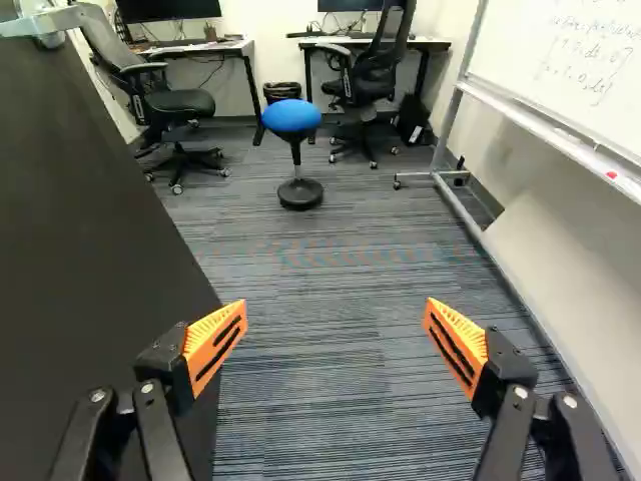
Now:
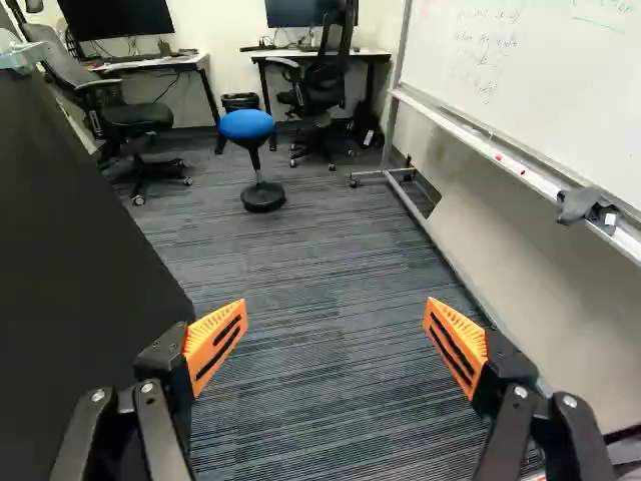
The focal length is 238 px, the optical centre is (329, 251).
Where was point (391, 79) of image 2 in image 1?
[450, 70]
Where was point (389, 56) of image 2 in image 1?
[448, 44]
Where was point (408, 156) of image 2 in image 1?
[460, 157]
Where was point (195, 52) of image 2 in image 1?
[241, 38]
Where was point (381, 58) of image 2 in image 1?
[438, 46]
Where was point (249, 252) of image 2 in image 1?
[283, 253]
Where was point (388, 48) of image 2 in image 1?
[446, 35]
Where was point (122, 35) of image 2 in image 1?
[170, 18]
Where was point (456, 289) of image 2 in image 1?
[517, 319]
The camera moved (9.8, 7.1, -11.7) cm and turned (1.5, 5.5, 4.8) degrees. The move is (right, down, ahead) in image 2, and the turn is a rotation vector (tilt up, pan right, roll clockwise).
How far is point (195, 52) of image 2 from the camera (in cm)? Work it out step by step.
Match in image 1: (241, 38)
Lens distortion: small
Without the rotation = (241, 38) rotated by (-1.5, -5.5, -4.8) degrees = (198, 49)
Parallax in x = 198 - 195 = 3 px, too small to triangulate
Depth ~ 222.8 cm
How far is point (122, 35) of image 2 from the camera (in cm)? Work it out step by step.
Match in image 1: (170, 18)
Lens distortion: too large to triangulate
Depth ~ 199.0 cm
